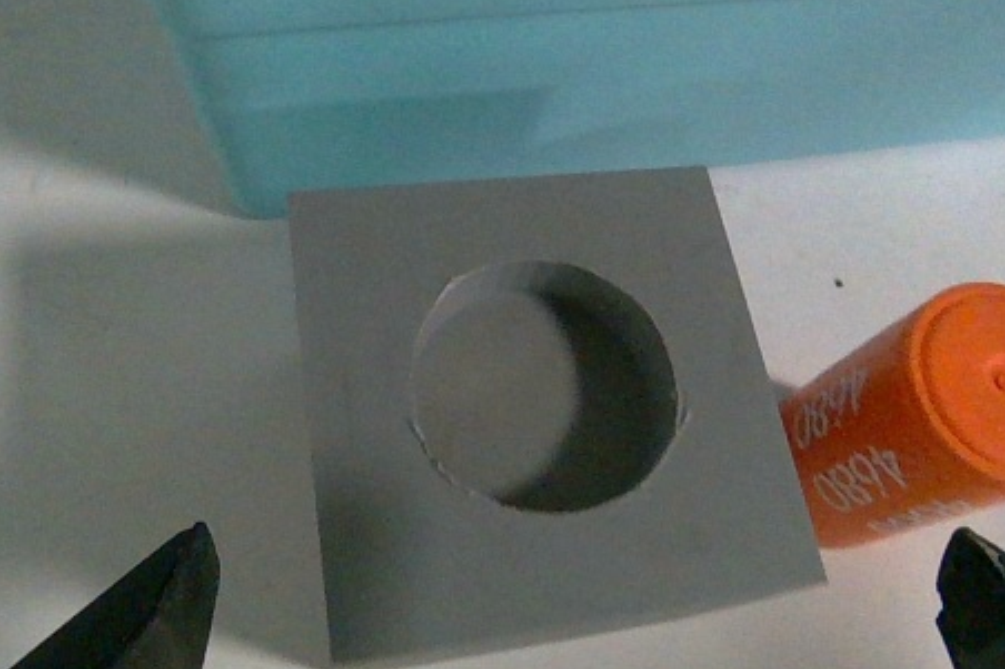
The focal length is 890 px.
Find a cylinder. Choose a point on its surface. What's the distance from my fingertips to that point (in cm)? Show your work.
Where the fingertips would meet: pixel (557, 537), depth: about 10.2 cm
Cylinder: pixel (972, 405), depth: about 17.8 cm
Ahead = object depth - fingertip depth = 17.8 - 10.2 = 7.6 cm
Right of the fingertips: about 9.1 cm
Down from the fingertips: about -1.0 cm
Straight-line distance = sqrt(ahead^2 + right^2 + down^2) = sqrt(7.6^2 + 9.1^2 + (-1.0)^2) = 11.9 cm
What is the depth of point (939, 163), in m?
0.30
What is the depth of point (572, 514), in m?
0.16
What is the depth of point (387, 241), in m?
0.17
